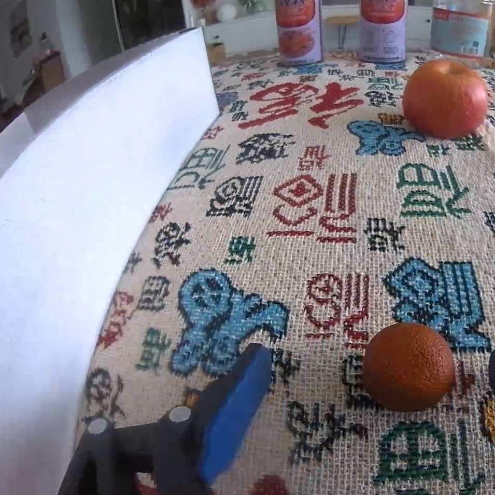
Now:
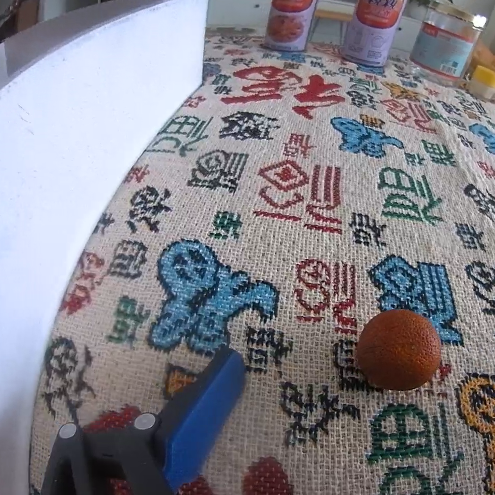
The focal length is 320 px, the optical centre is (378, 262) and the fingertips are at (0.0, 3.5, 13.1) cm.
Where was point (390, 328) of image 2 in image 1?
[394, 342]
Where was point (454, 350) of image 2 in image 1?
[479, 357]
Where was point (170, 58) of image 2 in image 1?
[174, 99]
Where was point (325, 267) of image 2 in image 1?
[337, 280]
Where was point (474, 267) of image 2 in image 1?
out of view
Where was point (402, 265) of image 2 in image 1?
[422, 268]
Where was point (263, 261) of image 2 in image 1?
[274, 281]
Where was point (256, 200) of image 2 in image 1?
[270, 221]
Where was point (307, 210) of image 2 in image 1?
[320, 222]
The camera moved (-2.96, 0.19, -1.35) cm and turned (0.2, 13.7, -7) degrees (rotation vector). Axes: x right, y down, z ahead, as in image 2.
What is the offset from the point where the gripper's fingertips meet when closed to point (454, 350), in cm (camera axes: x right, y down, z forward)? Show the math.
Same point in image 1: (479, 357)
Lens distortion: small
With the camera's turn undone = (479, 357) rotated by (-0.2, -13.7, 7) degrees = (388, 361)
Parallax in x = 388 - 454 = -66 px
Pixels from centre = 388 - 378 = 10 px
Depth = (focal length * move right - pixels from centre * move ahead) / parallax = (320 * (-2.96) - 10 * (-1.35)) / (-66) = (-947.2 - (-13.5)) / (-66) = -933.7 / (-66) = 14.1 cm
Right of the camera ~ 3.5 cm
Down from the camera ~ 4.1 cm
Offset = (right, down, depth) - fingertips = (3.5, 4.1, 14.1) - (0.0, 3.5, 13.1) = (3.5, 0.6, 1.0) cm
Between the fingers? maybe
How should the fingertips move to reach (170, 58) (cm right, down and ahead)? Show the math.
Same point in image 1: (174, 99)
Lens distortion: too large to triangulate
Estimated depth ~ 16.3 cm
Right of the camera ~ -15.4 cm
Down from the camera ~ -15.1 cm
Offset = (right, down, depth) - fingertips = (-15.4, -15.1, 16.3) - (0.0, 3.5, 13.1) = (-15.4, -18.6, 3.2) cm
Between the fingers? no
